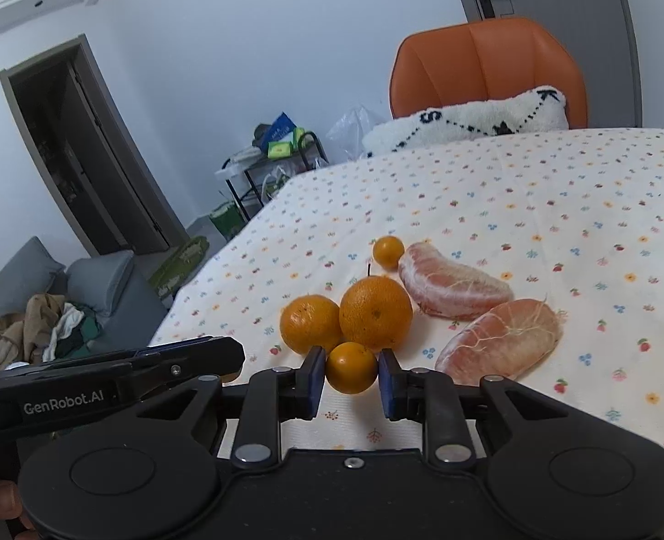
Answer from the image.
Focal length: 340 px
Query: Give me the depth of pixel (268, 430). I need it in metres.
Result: Approx. 0.065 m
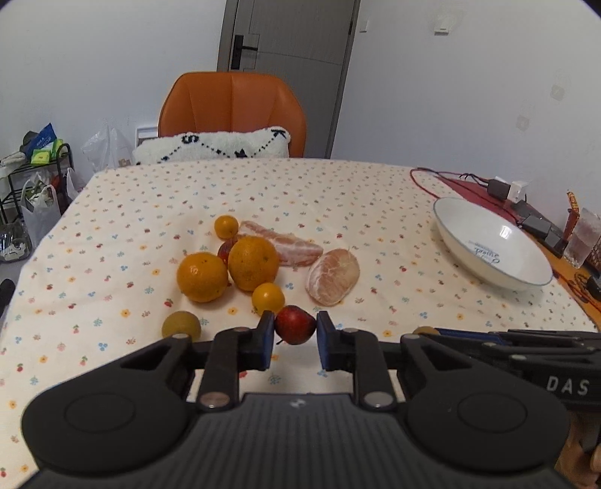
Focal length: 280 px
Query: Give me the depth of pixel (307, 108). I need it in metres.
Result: Approx. 1.788 m
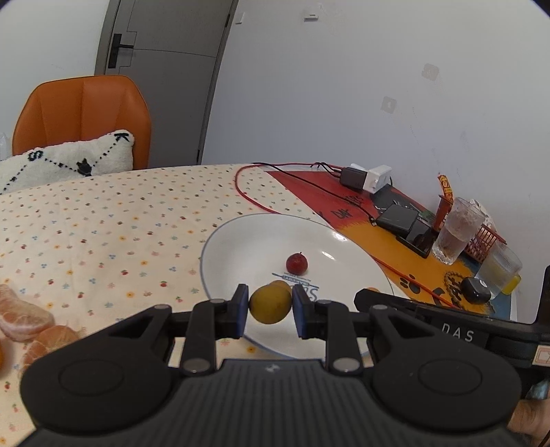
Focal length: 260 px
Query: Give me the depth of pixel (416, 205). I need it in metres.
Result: Approx. 0.693 m
